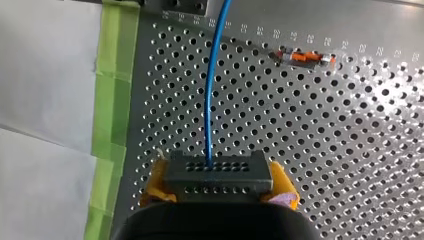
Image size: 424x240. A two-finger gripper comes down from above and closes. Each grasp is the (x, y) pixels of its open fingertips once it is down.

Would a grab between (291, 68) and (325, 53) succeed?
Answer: No

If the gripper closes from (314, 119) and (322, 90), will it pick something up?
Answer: No

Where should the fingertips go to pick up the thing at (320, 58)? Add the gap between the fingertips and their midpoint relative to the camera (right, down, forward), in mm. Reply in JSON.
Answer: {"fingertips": [[295, 80], [305, 38]], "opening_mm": 33, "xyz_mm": [69, -54, 240]}

